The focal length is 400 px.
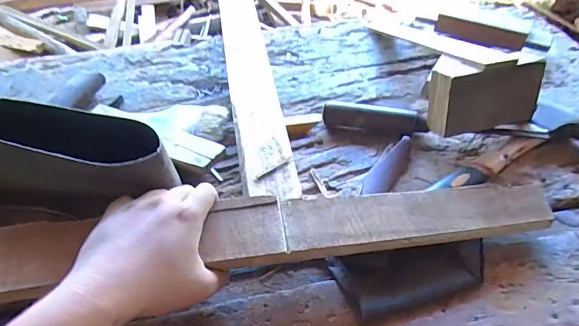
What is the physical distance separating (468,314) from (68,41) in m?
1.486

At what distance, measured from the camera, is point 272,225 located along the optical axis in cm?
35.1

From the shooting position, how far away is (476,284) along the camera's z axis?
1.145ft

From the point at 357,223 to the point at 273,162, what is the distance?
0.388 feet

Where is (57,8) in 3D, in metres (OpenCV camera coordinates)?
(-0.946, -0.626, 1.653)

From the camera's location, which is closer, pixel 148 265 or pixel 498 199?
pixel 148 265

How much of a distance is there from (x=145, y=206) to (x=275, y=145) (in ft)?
0.537

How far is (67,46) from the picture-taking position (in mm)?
1377

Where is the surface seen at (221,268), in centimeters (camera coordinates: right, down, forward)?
(-5.6, 8.7, 32.6)

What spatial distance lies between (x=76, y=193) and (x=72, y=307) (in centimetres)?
21.8

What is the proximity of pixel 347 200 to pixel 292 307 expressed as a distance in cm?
10.9

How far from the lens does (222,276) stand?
0.330 m

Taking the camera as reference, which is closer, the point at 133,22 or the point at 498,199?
the point at 498,199

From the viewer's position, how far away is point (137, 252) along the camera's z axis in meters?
0.287

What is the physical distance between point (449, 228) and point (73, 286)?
0.986 feet

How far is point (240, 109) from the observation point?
1.594ft

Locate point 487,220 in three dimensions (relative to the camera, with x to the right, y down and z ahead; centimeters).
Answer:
(17.8, 5.2, 36.1)

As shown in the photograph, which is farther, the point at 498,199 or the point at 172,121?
the point at 172,121

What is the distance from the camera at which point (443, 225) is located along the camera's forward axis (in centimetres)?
35.4

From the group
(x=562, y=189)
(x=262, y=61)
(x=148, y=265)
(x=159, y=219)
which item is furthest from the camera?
(x=262, y=61)

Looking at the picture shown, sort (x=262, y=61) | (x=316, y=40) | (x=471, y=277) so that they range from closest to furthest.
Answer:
(x=471, y=277), (x=262, y=61), (x=316, y=40)

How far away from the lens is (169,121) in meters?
0.487

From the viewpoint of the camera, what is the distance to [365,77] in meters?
0.575
